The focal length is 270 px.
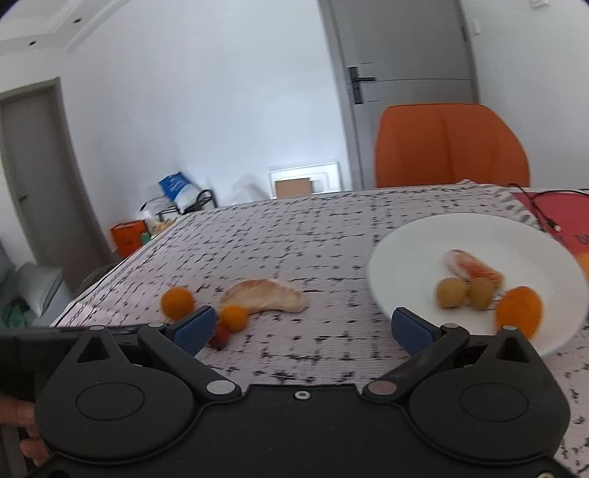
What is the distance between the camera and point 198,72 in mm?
1507

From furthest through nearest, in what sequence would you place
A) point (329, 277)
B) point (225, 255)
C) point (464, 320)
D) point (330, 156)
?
point (330, 156) → point (225, 255) → point (329, 277) → point (464, 320)

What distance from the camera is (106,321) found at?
27.4 centimetres

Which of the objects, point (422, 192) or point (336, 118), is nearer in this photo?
point (422, 192)

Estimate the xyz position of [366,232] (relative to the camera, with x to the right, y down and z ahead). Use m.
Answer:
(0.081, -0.013, 0.343)

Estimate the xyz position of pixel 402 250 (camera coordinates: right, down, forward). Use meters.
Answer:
(0.096, 0.008, 0.254)

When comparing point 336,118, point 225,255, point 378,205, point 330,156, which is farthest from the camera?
point 330,156

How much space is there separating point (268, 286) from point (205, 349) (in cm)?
8.6

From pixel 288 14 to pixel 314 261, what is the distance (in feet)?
5.532

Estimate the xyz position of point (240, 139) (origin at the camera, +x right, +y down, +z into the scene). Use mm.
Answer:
(-417, -687, 1710)

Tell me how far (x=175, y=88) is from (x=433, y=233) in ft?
6.562

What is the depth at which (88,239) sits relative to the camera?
2.094 m

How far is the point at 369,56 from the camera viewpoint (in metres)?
1.287

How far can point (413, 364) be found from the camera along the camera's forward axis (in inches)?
2.53

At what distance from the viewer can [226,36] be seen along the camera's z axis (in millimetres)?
1355

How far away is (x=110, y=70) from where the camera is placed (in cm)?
153.1

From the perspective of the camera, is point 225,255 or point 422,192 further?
point 422,192

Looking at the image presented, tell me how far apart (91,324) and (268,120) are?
1.607 metres

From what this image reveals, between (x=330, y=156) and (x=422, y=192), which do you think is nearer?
(x=422, y=192)

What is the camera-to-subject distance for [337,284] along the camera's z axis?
270 mm

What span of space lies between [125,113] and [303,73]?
4.848 ft

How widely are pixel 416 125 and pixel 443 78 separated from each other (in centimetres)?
101.8

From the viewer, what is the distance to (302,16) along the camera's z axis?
123.2 centimetres
